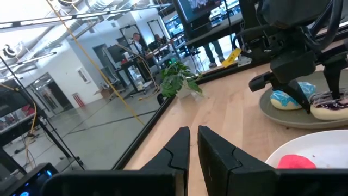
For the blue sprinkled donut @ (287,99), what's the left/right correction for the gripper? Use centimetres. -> 21.5 centimetres right
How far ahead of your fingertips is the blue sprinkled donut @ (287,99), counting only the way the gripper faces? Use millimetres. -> 235 millimetres
